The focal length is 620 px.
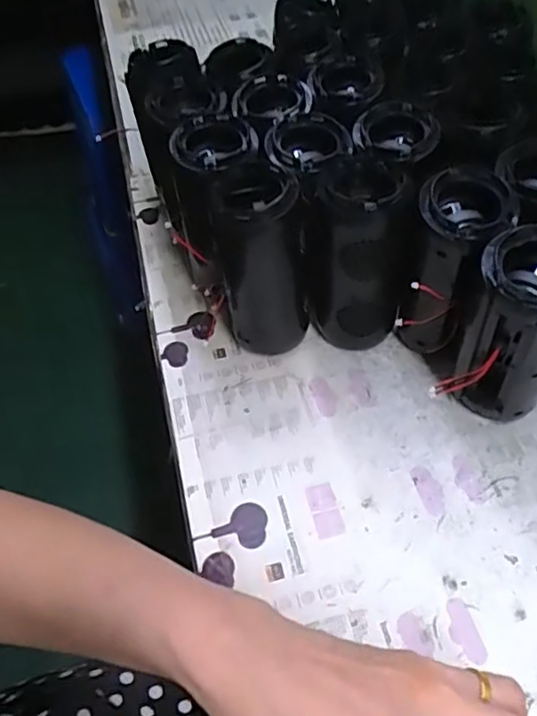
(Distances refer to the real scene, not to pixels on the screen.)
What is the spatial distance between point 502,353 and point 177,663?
10.40 inches

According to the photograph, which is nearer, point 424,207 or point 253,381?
point 424,207

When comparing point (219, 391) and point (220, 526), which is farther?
point (219, 391)

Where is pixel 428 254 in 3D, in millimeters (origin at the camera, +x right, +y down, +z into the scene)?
(104, -68, 402)

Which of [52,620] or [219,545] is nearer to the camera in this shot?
[52,620]

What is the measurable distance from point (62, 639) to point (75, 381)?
0.81 m

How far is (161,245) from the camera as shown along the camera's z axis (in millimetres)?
583

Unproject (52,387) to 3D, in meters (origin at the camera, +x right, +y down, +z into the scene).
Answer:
(-0.389, 0.052, 1.136)

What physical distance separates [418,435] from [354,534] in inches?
3.51

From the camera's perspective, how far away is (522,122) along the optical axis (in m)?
0.44

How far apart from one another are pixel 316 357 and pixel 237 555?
169 mm

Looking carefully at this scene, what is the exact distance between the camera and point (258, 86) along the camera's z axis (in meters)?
0.49

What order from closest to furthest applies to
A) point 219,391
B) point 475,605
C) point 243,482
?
point 475,605
point 243,482
point 219,391

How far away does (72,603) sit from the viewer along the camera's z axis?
0.31m

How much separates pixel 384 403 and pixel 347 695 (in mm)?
235

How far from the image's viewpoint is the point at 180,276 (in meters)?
0.56

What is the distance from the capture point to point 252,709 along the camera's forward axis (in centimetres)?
26.0

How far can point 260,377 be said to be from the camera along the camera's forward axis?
0.48 m

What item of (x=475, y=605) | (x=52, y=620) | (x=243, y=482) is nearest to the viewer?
(x=52, y=620)

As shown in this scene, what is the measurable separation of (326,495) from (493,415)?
0.435 ft

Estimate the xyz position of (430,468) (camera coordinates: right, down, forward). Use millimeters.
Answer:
(111, 75, 427)

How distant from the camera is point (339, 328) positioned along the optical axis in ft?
1.56

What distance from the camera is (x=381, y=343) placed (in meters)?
0.49
